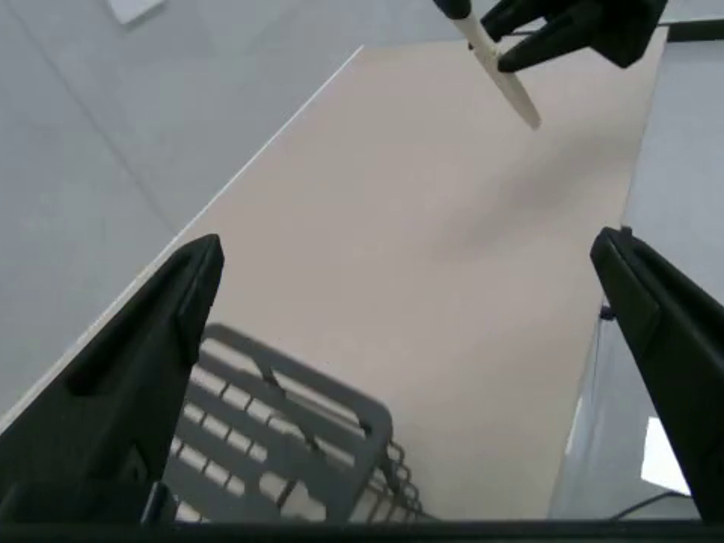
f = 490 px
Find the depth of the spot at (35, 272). about 54.4 cm
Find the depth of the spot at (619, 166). about 58.2 cm
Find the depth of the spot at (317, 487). about 21.6 cm
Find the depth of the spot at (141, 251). about 65.9 cm
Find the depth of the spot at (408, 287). about 53.3 cm
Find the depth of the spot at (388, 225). about 61.8 cm
